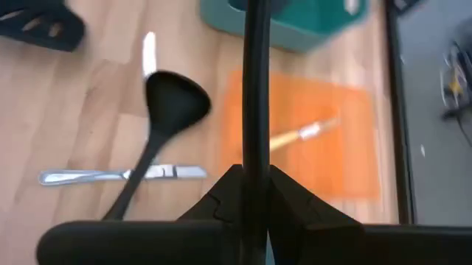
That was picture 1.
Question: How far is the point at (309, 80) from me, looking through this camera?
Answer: Approximately 18.2 in

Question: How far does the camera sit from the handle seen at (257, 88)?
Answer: Approximately 3.3 in

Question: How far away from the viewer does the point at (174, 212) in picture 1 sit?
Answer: Approximately 13.5 in

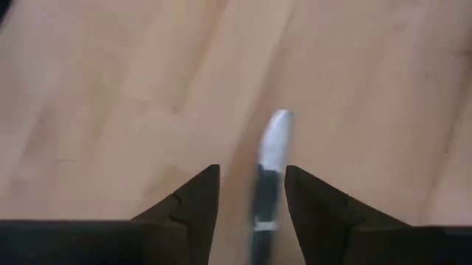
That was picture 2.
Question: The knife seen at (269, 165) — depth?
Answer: Approximately 6.3 in

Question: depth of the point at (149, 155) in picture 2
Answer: Approximately 6.4 in

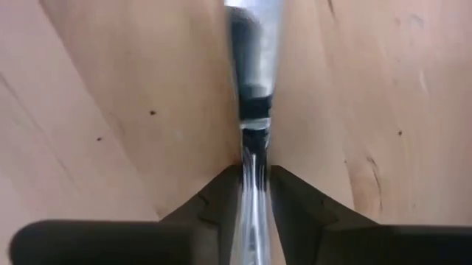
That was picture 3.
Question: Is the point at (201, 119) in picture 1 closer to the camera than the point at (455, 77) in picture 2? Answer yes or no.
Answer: No

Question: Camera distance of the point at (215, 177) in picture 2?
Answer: Approximately 3.5 in

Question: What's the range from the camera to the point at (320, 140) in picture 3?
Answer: Approximately 3.6 in

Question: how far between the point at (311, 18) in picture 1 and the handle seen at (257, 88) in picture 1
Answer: Approximately 19.2 in

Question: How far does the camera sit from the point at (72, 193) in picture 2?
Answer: Approximately 6.3 in

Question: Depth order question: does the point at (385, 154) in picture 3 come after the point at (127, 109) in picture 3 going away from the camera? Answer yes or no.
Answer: Yes

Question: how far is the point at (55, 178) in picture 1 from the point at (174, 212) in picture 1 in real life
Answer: Approximately 6.3 in

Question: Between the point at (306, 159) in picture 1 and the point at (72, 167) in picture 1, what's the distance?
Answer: Approximately 14.3 in

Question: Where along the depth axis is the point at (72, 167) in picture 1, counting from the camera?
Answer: Approximately 12.5 in

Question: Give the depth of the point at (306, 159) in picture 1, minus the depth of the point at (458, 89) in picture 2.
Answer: 10.2 in

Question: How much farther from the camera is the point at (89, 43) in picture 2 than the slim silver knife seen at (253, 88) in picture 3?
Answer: 3.5 in

